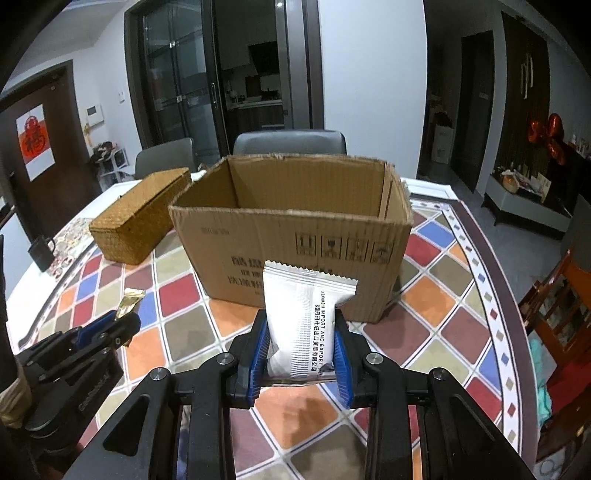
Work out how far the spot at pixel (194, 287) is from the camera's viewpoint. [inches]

12.6 in.

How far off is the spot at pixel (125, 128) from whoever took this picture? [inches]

53.8 in.

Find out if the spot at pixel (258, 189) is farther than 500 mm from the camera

No.

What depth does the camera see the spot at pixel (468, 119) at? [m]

1.939 m.

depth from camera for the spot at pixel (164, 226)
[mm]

424 mm.

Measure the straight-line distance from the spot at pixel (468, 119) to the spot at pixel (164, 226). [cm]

336.9 cm.

